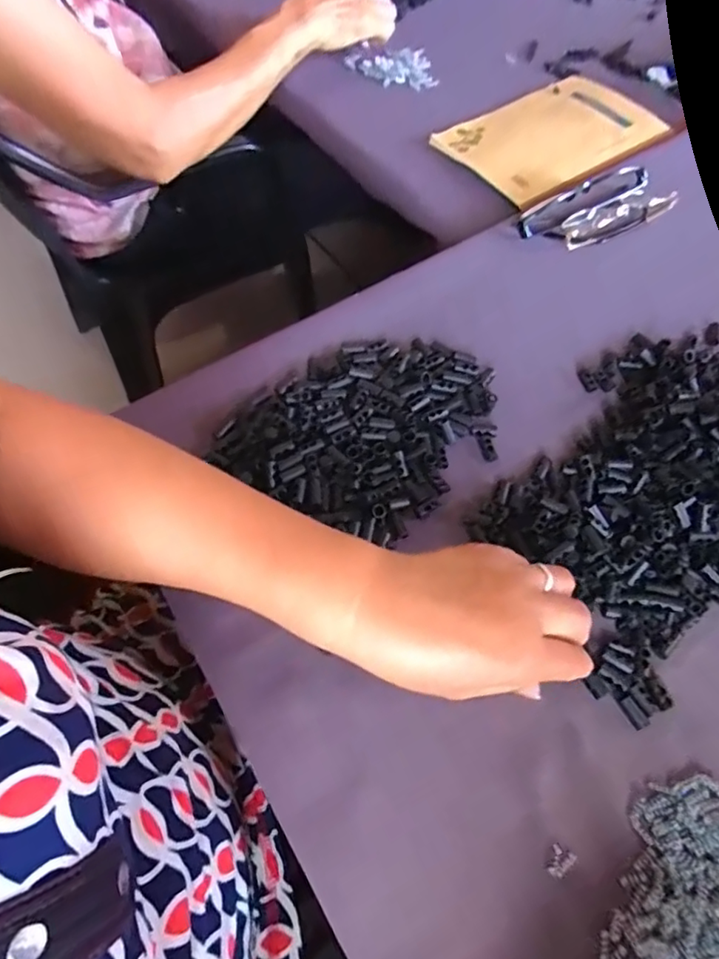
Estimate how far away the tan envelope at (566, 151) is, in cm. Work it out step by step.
Edges: (430, 145), (672, 130)
Real size ≈ 25.3 cm
Size in the image = √((672 - 430)² + (145 - 130)²) = 242 px
Focal length ≈ 560 px
Distance = focal length × real size / size in the image = 560 × 25.3 / 242 = 58.5 cm
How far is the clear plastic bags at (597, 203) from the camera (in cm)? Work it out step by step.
Edges: (520, 237), (648, 176)
Real size ≈ 12.7 cm
Size in the image = √((648 - 520)² + (237 - 176)²) = 142 px
Distance = focal length × real size / size in the image = 560 × 12.7 / 142 = 50.1 cm
